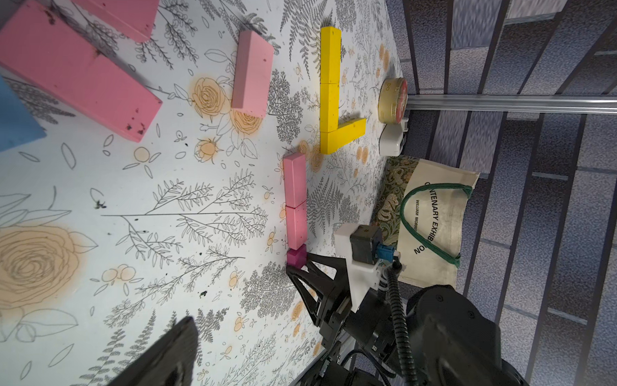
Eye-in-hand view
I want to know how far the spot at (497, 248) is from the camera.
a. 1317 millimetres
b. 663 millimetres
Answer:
b
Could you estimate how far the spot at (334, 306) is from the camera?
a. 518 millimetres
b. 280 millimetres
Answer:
b
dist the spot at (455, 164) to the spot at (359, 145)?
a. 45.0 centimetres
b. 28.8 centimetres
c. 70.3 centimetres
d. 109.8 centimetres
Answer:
a
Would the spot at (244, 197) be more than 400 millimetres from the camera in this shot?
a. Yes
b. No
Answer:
b
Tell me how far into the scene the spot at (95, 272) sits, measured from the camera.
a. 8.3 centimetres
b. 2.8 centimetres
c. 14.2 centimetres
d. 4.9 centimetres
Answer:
c
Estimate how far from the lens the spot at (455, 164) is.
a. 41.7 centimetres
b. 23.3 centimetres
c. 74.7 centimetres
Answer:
c
